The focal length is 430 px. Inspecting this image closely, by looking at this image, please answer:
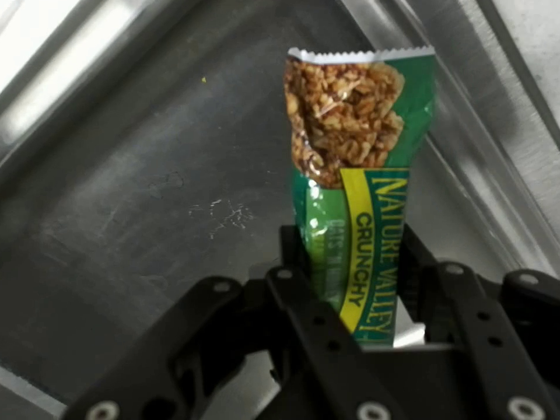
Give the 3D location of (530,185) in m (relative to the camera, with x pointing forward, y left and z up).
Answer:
(0.234, -0.135, 0.013)

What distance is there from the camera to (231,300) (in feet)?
0.376

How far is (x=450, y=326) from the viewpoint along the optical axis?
10.6cm

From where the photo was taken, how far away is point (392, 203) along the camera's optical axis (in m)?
0.140

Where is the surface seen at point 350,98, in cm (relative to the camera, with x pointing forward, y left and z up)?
(12.8, -2.1, 3.3)

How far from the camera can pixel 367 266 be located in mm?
148

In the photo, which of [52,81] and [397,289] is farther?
[52,81]

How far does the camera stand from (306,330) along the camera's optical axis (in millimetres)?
94

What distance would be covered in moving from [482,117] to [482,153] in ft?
0.067

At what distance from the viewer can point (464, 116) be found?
0.699 ft

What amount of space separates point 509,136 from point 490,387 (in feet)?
0.580

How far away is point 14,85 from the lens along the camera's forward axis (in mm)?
208

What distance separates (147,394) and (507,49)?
8.06 inches

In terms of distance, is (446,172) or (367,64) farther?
(446,172)

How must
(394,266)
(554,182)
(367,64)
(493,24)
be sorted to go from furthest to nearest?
1. (554,182)
2. (493,24)
3. (394,266)
4. (367,64)

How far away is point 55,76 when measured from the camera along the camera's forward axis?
20.9cm

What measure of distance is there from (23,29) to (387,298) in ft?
0.654
